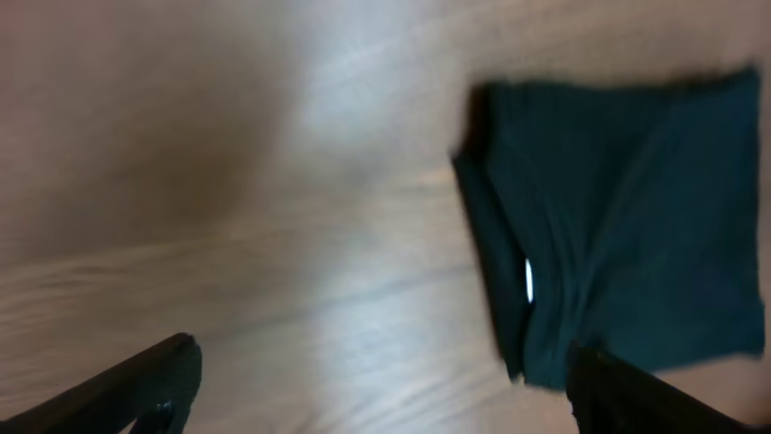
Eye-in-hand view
The lateral offset of the black fabric near (606, 174) from the gripper fingertips is 5.9 in to the right.
The camera is separated from the black fabric near (606, 174) by 10.5 in.
